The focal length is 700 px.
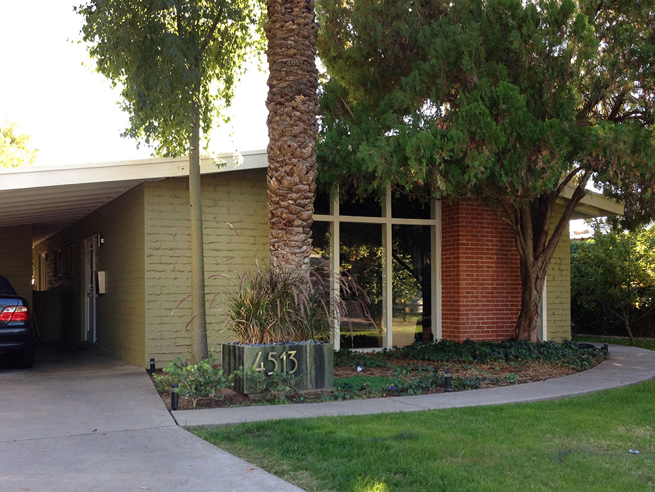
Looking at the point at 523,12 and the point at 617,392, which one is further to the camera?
the point at 523,12

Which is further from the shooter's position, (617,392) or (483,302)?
(483,302)

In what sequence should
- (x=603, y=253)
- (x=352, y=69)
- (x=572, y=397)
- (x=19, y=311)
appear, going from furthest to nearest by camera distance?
(x=603, y=253), (x=352, y=69), (x=19, y=311), (x=572, y=397)

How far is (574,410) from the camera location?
6.90m

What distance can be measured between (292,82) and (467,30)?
2744mm

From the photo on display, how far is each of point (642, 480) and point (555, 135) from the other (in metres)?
5.52

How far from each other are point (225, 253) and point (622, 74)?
6283mm

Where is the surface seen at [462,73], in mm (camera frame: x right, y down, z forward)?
(1934, -2476, 10038)

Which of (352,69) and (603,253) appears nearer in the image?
(352,69)

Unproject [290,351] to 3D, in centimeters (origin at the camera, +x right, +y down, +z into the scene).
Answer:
(-40, 113, 743)

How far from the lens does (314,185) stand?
355 inches

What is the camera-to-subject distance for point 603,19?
10.0 meters

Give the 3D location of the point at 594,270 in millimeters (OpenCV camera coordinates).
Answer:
(5961, 543, 15653)

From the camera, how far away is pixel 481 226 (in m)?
12.8

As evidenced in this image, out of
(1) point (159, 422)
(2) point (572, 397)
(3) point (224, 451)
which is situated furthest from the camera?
(2) point (572, 397)

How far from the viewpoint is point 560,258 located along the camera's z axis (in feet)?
45.4

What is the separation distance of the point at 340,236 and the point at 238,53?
3431 millimetres

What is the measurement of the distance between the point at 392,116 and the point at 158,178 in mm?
3452

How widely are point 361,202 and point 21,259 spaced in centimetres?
830

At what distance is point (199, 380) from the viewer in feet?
23.5

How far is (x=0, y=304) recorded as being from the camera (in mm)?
9163

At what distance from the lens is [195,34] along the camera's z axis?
9484 millimetres

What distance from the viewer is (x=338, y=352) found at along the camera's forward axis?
436 inches
